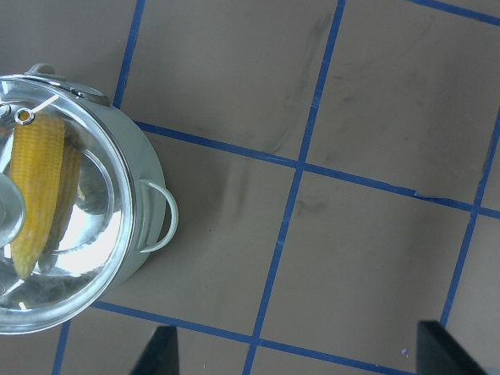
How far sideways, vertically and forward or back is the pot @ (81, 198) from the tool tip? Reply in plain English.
I'd say 22.2 cm to the left, 1.8 cm up and 28.9 cm forward.
